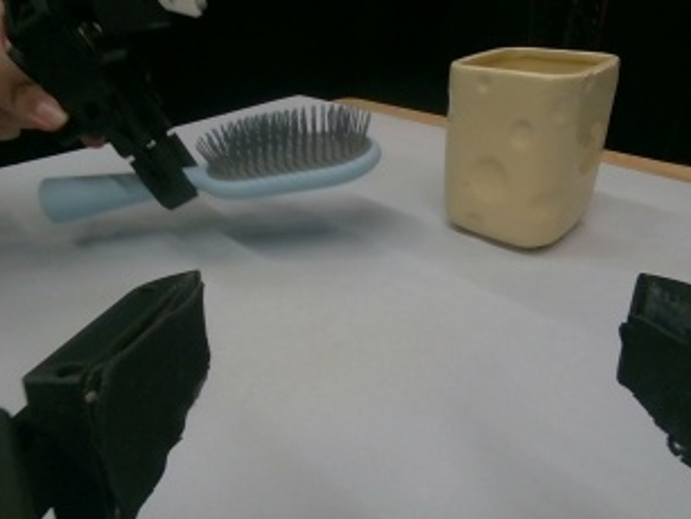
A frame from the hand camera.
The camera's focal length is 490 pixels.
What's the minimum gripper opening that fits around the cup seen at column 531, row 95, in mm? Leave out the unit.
98

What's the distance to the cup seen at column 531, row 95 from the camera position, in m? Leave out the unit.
0.268

